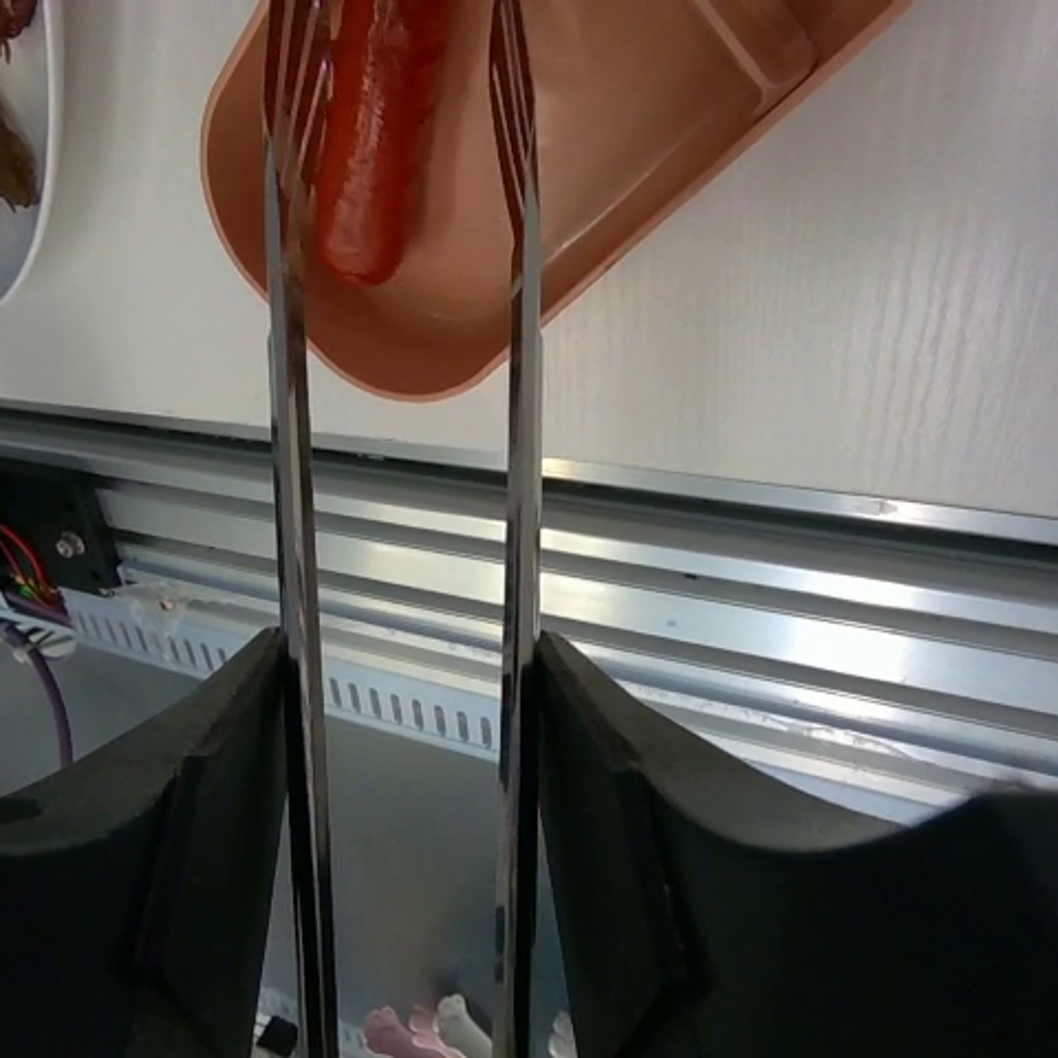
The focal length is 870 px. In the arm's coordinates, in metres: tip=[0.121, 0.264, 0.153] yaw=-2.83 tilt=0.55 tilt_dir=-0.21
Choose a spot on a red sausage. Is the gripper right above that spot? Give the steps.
Red sausage: at (391, 45)
Spot straight below the gripper: (644, 356)
Gap right in the image ≈ -0.067 m
Gap up in the image ≈ 0.080 m
Image right, in the arm's axes = (cos(yaw), sin(yaw)) = (cos(-2.83), sin(-2.83)) = (-0.952, -0.307)
Image up, in the arm's axes = (-sin(yaw), cos(yaw)) = (0.307, -0.952)
Move = gap right × image right + gap up × image up = -0.067 × (-0.952, -0.307) + 0.080 × (0.307, -0.952) = (0.088, -0.056) m
Target = tip + move = (0.121, 0.264) + (0.088, -0.056) = (0.209, 0.208) m
Distance to move = √(0.088² + (-0.056)²) = 0.104 m
Lined up (within 0.02 m)? 0.104 ≥ 0.02, so no
